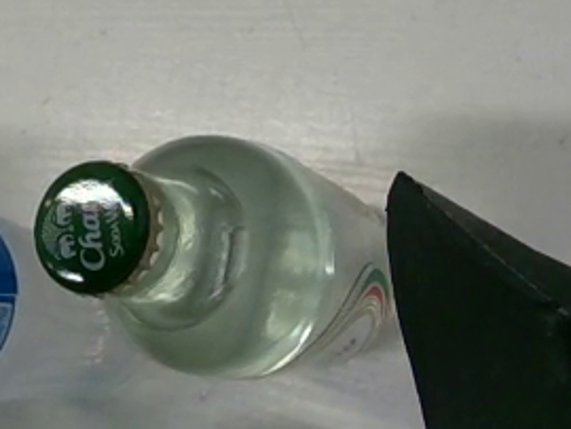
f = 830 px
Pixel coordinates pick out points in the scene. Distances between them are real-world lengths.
**Question:** Calculate the distance from the point at 17,381 to the point at 223,345.
**Answer:** The vector from the point at 17,381 to the point at 223,345 has a length of 0.104 meters.

**Question:** Give the depth of the point at 305,227 relative to the camera.
**Answer:** Along the camera's viewing axis, the point at 305,227 is 0.209 meters out.

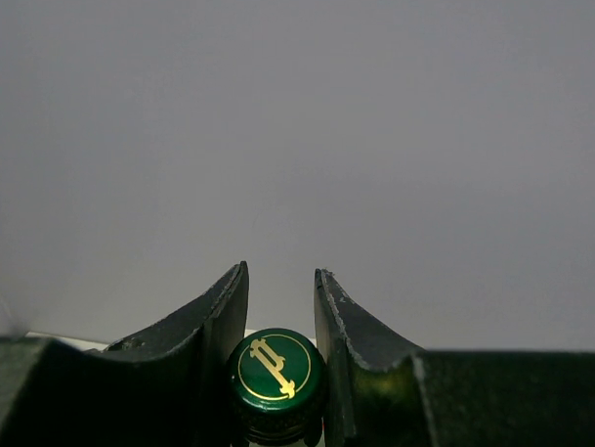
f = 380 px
**Question:** Calculate the distance from the point at 124,20 to the gold emblem at 276,369.
**Answer:** The vector from the point at 124,20 to the gold emblem at 276,369 has a length of 0.354 meters.

**Question:** Give the depth of the gold emblem at 276,369 relative to the camera.
**Answer:** Along the camera's viewing axis, the gold emblem at 276,369 is 0.095 meters out.

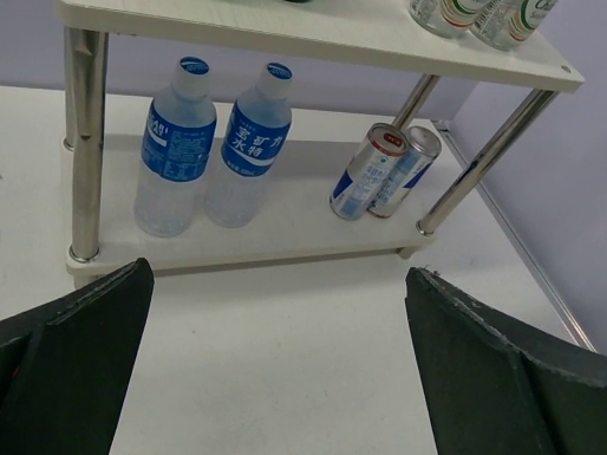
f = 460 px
**Question:** Calculate the distance from the point at 392,142 to the point at 496,105.
**Answer:** The vector from the point at 392,142 to the point at 496,105 has a length of 0.520 meters.

**Question:** Give the depth of the point at 496,105 relative to the camera.
**Answer:** Along the camera's viewing axis, the point at 496,105 is 0.959 meters out.

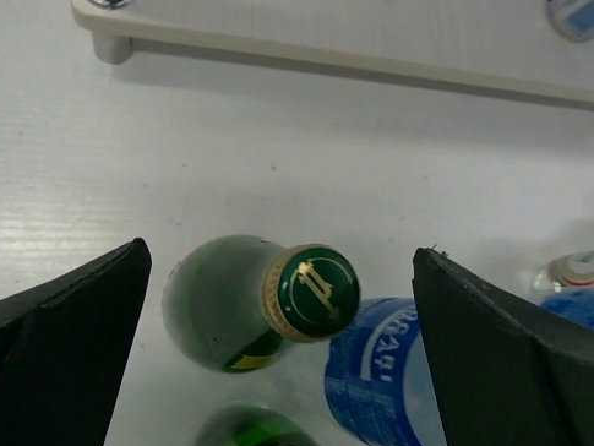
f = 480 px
**Question:** Calculate the distance from the gold-capped green bottle at 213,306 to the point at 425,270.
**Answer:** The vector from the gold-capped green bottle at 213,306 to the point at 425,270 has a length of 0.091 meters.

**Question:** Give the depth of the gold-capped green bottle at 213,306 relative to the camera.
**Answer:** Along the camera's viewing axis, the gold-capped green bottle at 213,306 is 0.191 meters out.

